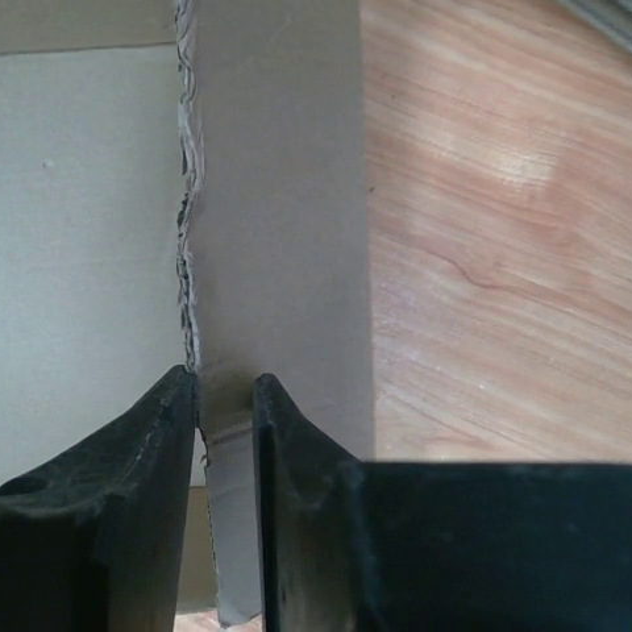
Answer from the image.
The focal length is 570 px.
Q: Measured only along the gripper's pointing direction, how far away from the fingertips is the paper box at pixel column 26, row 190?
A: 0.091 metres
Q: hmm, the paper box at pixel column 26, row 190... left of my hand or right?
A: left
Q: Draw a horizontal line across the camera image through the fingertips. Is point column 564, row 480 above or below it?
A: below
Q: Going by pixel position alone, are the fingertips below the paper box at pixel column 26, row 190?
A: yes
